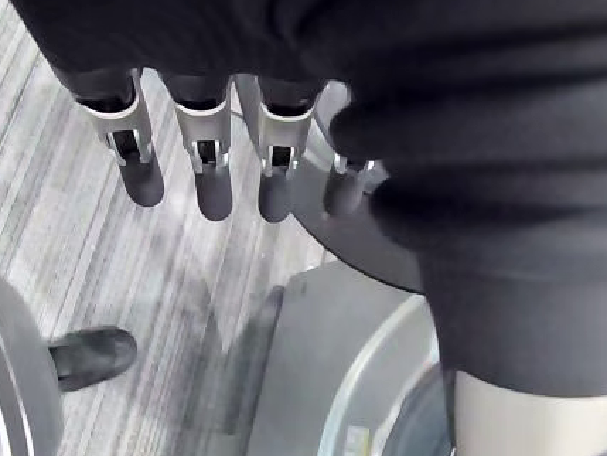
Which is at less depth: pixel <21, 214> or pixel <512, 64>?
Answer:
Pixel <512, 64>
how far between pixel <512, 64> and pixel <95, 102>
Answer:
101mm
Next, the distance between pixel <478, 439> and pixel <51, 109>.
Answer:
685mm
